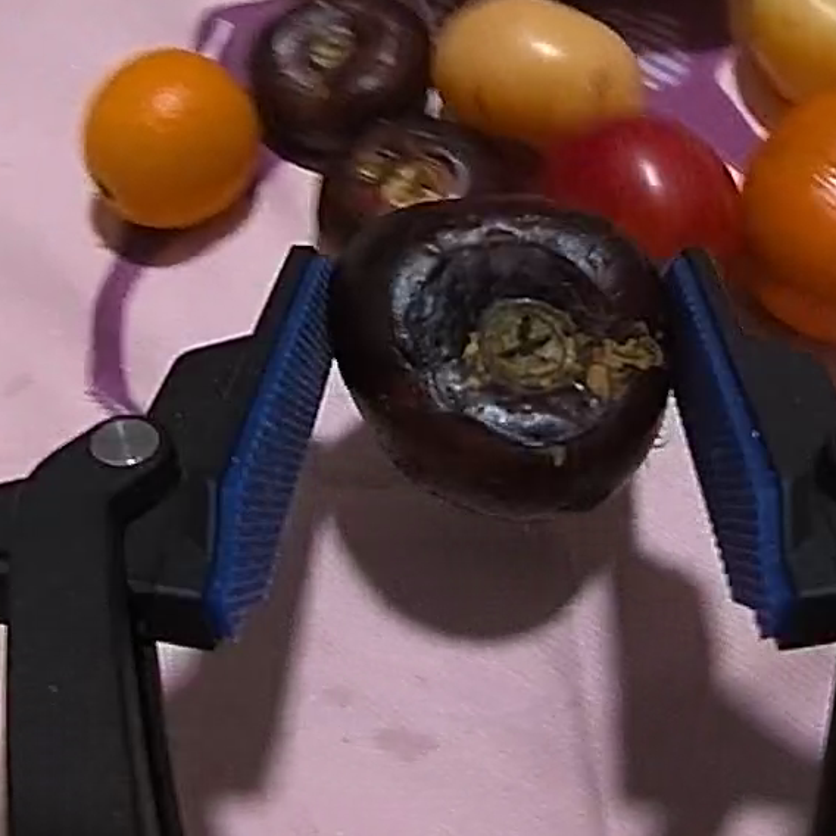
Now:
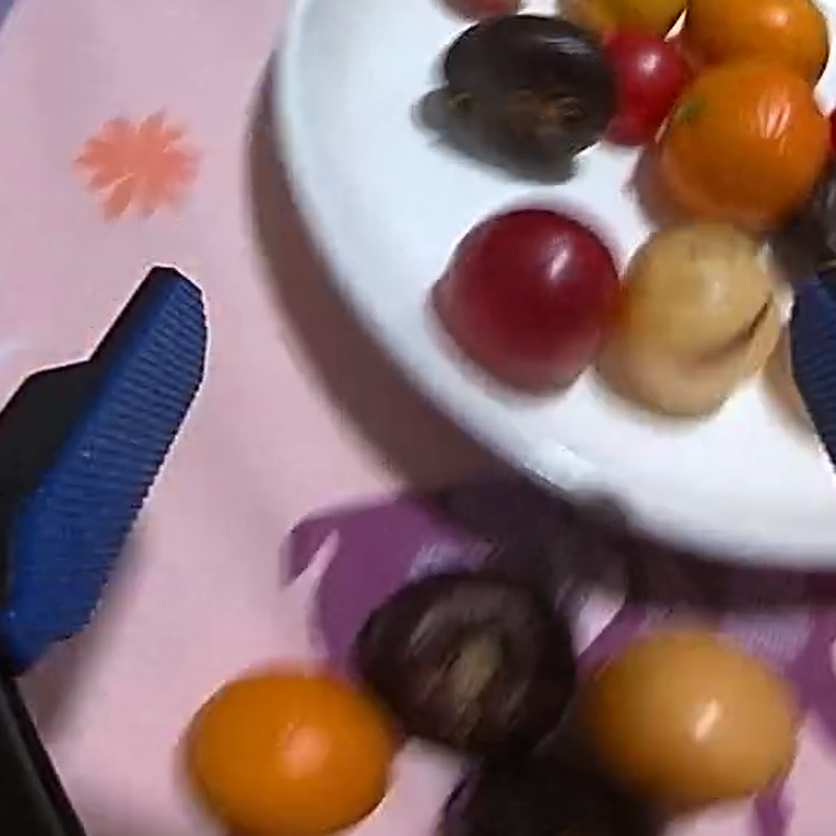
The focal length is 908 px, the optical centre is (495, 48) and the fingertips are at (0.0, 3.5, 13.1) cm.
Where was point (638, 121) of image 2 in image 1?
out of view
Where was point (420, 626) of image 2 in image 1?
[287, 36]
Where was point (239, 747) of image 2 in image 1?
[114, 110]
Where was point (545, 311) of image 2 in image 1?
out of view
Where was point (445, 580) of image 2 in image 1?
[309, 3]
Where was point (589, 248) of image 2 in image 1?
out of view
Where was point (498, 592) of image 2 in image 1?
[356, 2]
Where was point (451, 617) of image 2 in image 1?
[311, 22]
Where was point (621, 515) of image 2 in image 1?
out of view
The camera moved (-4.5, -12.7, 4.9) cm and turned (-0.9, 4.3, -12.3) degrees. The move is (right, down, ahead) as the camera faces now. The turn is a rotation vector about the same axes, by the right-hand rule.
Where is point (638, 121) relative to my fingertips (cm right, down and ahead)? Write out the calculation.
Match in image 1: out of view, so can't triangulate
Depth by eye ~ 25.2 cm
Right of the camera = (x - centre x) * depth / focal length = (638 - 495) * 25.2 / 908 = 4.0 cm
Down from the camera = (y - centre y) * depth / focal length = (121 - 48) * 25.2 / 908 = 2.0 cm
From the fingertips = (right, down, depth) - fingertips = (4.0, 2.0, 25.2) - (0.0, 3.5, 13.1) = (4.0, -1.5, 12.1) cm
Between the fingers? no
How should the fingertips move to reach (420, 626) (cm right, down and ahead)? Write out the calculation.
Match in image 1: (287, 36)
Lens distortion: too large to triangulate
Depth by eye ~ 14.5 cm
Right of the camera ~ -1.4 cm
Down from the camera ~ 10.9 cm
From the fingertips = (right, down, depth) - fingertips = (-1.4, 10.9, 14.5) - (0.0, 3.5, 13.1) = (-1.4, 7.4, 1.4) cm
Between the fingers? no
